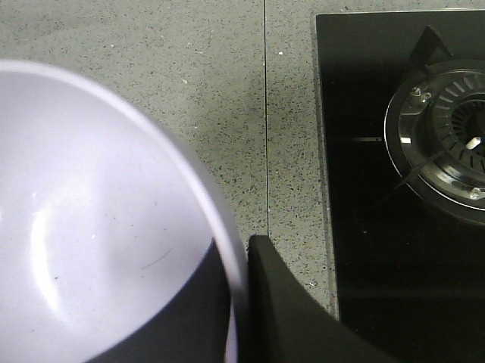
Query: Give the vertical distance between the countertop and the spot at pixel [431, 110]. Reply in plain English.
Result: It's 2.8 centimeters up.
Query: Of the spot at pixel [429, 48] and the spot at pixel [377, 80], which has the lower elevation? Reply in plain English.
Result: It's the spot at pixel [377, 80].
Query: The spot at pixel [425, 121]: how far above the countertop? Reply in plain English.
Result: Its height is 1.9 centimeters.
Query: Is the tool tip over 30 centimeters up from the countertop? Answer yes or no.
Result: no
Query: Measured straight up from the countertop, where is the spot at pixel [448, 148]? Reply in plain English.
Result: Its height is 3.2 centimeters.
